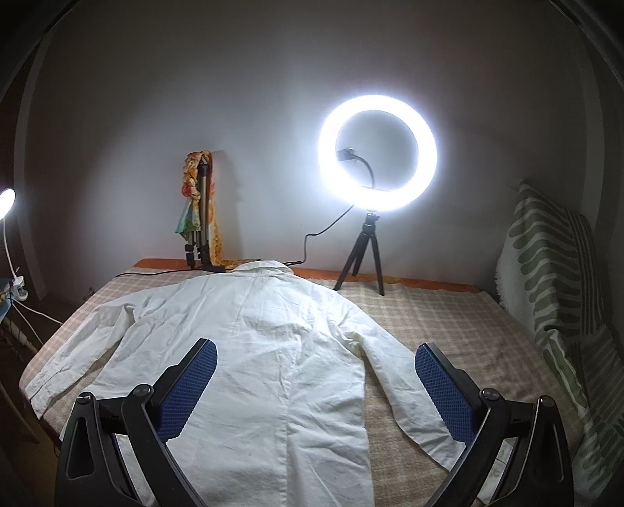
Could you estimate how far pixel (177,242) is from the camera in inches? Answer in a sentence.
It's roughly 28.5 in from the lens.

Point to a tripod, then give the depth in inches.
(369,229), 24.6 in

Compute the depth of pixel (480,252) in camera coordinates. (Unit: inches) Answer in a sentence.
I'd estimate 28.8 in.

